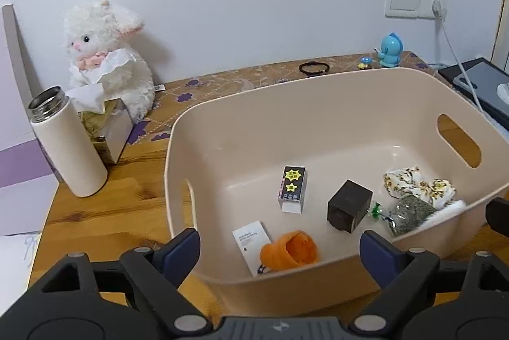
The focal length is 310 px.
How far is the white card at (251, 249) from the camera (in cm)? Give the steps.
True span ~ 3.1 cm
Edge pixels: (242, 254), (270, 240)
Span in pixels = sqrt((270 - 242)**2 + (254 - 240)**2) = 31 px
Depth = focal length * true span / span in pixels = 310 * 3.1 / 31 = 31.0 cm
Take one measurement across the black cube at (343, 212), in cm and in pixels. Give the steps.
True span ~ 5.4 cm
Edge pixels: (333, 227), (363, 187)
Span in pixels = sqrt((363 - 333)**2 + (227 - 187)**2) = 50 px
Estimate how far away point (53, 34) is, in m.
0.462
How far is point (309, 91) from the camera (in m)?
0.334
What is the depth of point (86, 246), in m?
0.319
